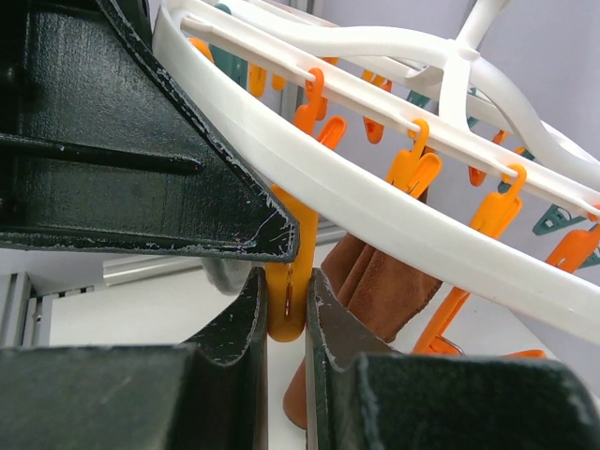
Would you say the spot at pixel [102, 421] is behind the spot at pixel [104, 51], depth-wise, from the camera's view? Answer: no
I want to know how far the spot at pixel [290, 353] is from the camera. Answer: 52.0 centimetres
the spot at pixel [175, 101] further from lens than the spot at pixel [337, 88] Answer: no
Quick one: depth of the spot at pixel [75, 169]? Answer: 8.8 centimetres
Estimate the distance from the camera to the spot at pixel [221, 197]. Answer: 9.7 centimetres
